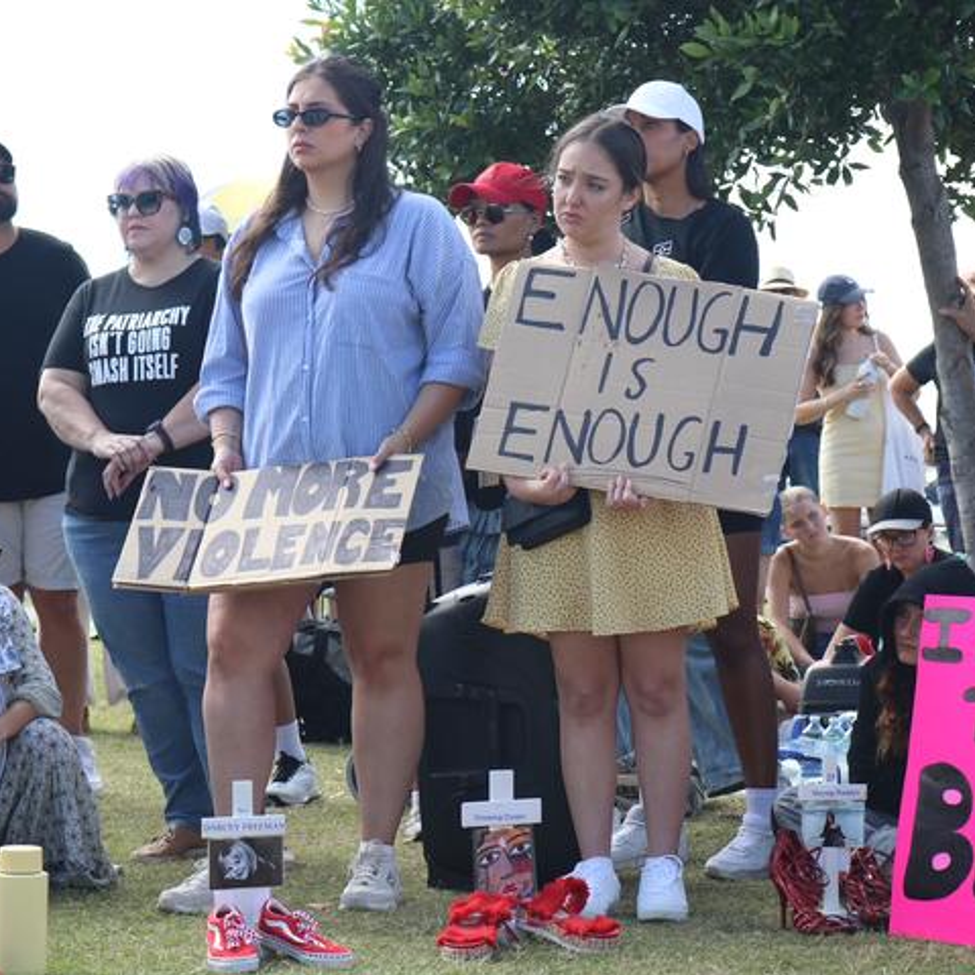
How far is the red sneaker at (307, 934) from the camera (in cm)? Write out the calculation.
Edge pixels: (258, 918), (353, 959)
Real size across the line of sight: about 22.7 cm
Size in the image = sqrt((353 - 258)^2 + (959 - 918)^2) = 103 px
Focal length: about 4690 px
Depth = focal length * real size / size in the image = 4690 * 22.7 / 103 = 1033.6 cm
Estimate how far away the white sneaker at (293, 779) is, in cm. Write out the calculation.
Edge pixels: (285, 752), (285, 806)
Real size across the line of sight: about 18.4 cm
Size in the image = 806 - 752 = 54 px
Depth = focal length * real size / size in the image = 4690 * 18.4 / 54 = 1598.1 cm
